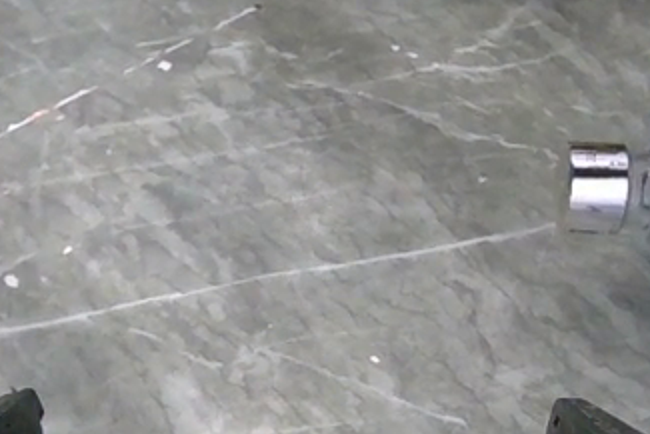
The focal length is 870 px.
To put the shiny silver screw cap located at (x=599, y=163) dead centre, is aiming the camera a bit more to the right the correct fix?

Yes

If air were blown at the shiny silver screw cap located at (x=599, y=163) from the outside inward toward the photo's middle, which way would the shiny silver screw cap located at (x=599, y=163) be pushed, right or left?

Left

